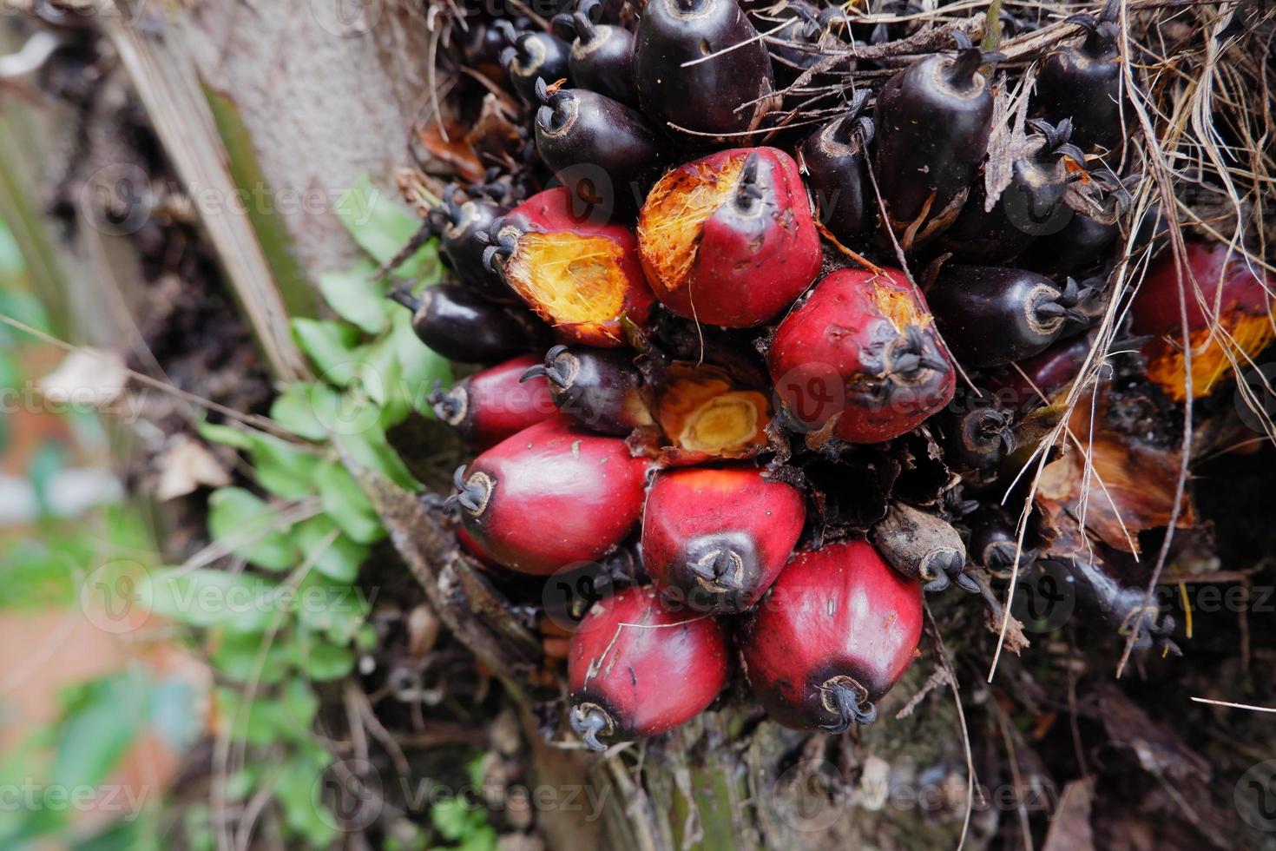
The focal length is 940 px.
Width across the damaged fruit located at column 861, row 358, please. Report lengths in metres. Answer: Approximately 0.030 m
Width across the dark purple palm fruit located at column 931, row 139, please. Report lengths in metres. Answer: Approximately 0.021 m
Width across the red palm fruit located at column 550, row 498, please. Report lengths in metres. Answer: Approximately 0.029 m
depth of the damaged fruit located at column 861, row 358
Report lengths in metres. Answer: Approximately 0.159 m
So how long's the dark purple palm fruit located at column 931, row 139? Report lengths in metres. Answer: Approximately 0.040 m
I need the actual distance from the damaged fruit located at column 861, row 358 to the dark purple palm fruit located at column 931, row 139, not the on-screen one. Report lengths in metres. Answer: Approximately 0.042 m
